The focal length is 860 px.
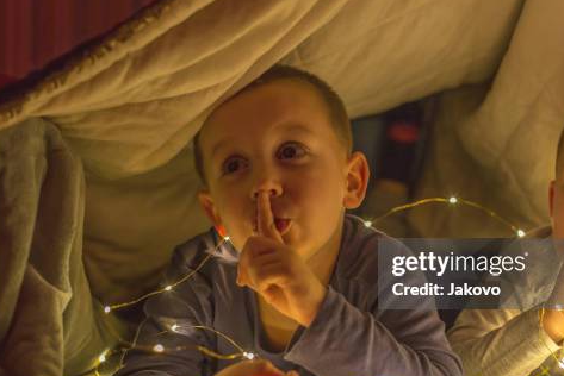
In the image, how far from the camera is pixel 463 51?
1.21 m

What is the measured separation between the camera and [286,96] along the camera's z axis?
99 cm

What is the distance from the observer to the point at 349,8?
1.05 meters

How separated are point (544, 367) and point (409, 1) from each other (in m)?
0.49

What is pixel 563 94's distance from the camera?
115 cm

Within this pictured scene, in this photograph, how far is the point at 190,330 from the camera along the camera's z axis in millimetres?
1031

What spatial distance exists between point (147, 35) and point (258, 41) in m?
0.14

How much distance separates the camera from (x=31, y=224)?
900 mm

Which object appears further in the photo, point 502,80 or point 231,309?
point 502,80

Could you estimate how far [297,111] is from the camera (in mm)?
983

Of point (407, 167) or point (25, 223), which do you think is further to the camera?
point (407, 167)

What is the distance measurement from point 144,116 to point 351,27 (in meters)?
0.28

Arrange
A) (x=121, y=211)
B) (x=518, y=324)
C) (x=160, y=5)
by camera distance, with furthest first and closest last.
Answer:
(x=121, y=211) > (x=518, y=324) > (x=160, y=5)

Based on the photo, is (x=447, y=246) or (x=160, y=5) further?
(x=447, y=246)

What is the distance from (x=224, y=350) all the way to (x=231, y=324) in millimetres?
32

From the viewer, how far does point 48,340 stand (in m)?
0.89

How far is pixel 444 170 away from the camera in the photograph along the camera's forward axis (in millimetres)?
1335

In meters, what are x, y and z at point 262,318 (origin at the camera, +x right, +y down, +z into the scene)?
(-0.02, 0.16, 1.03)

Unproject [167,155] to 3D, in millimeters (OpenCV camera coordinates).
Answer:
(-146, -42, 1100)

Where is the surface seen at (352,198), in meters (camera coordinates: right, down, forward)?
(0.09, 0.01, 1.05)

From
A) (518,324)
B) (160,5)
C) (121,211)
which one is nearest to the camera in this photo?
(160,5)

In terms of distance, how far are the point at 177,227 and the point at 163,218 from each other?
0.09ft

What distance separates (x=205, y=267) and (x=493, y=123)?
0.48m
